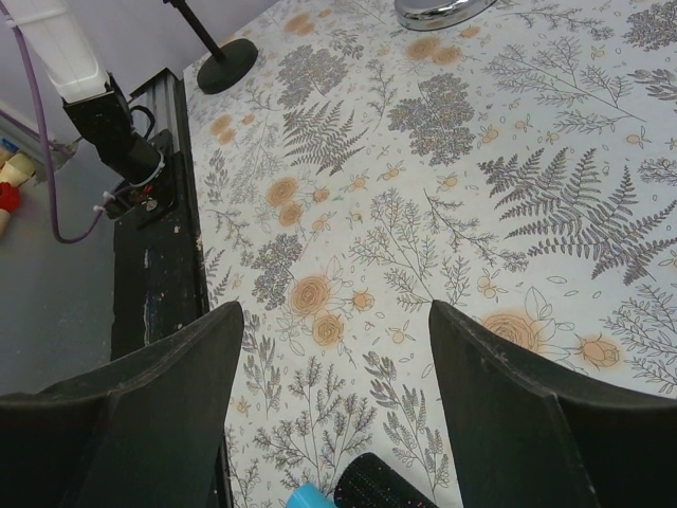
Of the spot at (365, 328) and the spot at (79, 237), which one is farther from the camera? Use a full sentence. In terms of distance to the camera, between the spot at (79, 237) and the spot at (365, 328) the larger belongs to the spot at (79, 237).
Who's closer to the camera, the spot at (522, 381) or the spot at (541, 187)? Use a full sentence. Between the spot at (522, 381) and the spot at (541, 187), the one closer to the camera is the spot at (522, 381).
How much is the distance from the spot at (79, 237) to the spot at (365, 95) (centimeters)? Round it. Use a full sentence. Measured point to point, the spot at (79, 237) and the spot at (365, 95) are 47 centimeters apart.
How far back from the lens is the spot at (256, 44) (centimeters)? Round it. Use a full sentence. The camera's distance to the spot at (256, 44) comes out to 69 centimeters.
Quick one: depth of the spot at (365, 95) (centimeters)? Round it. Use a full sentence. The spot at (365, 95) lies at roughly 49 centimeters from the camera.
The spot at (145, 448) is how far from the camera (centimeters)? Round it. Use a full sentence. In this image, the depth of the spot at (145, 448) is roughly 8 centimeters.
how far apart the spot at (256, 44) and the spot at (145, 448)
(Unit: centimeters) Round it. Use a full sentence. The straight-line distance between the spot at (256, 44) and the spot at (145, 448) is 74 centimeters.
